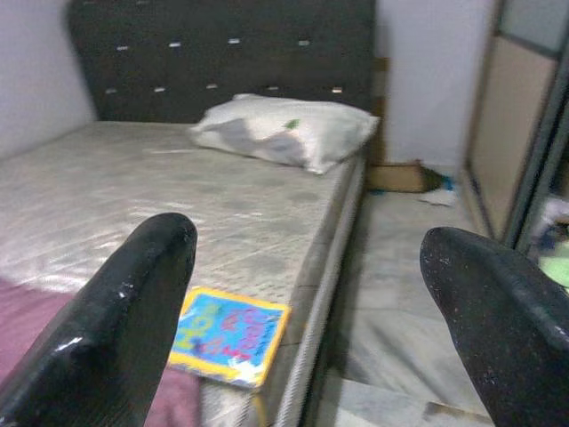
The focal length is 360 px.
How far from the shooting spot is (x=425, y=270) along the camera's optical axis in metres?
0.101

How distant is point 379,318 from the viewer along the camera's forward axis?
3.689 ft

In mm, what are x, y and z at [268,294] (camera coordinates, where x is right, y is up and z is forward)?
(-36, -150, 666)

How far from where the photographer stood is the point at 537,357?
2.37 inches

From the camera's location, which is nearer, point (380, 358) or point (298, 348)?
point (298, 348)

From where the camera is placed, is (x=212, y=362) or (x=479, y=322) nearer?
(x=479, y=322)

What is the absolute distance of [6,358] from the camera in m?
0.535

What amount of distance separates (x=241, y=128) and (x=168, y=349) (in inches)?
48.86

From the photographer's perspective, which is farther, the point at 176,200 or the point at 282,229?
the point at 176,200

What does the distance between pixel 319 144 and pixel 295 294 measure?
22.57 inches

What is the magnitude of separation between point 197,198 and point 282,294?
1.509 feet

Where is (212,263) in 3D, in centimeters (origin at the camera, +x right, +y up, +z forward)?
(-15.8, -10.6, 75.0)

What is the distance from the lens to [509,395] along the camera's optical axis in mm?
67

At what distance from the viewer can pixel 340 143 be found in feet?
3.801

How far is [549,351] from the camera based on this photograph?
0.058 metres

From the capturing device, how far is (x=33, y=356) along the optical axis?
0.180 feet

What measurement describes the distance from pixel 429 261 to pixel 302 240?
0.709 metres

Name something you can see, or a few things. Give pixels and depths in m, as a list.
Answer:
- blue-and-yellow picture book [230,334]: 0.562 m
